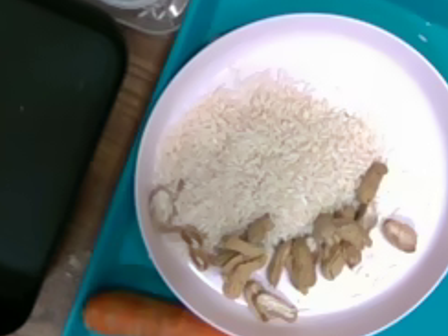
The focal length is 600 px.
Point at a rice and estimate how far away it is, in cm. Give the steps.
Position in the image: (270, 153)
Edge pixels: (180, 120), (335, 208)
Size in the image = √((335 − 180)² + (208 − 120)²) = 178 px
True size ≈ 10.0 cm
Distance = focal length × true size / size in the image = 600 × 10.0 / 178 = 33.7 cm
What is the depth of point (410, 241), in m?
0.345
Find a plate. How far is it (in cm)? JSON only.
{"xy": [355, 67], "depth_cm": 32.8}
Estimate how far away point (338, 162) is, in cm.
33.4
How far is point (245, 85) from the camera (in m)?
0.330
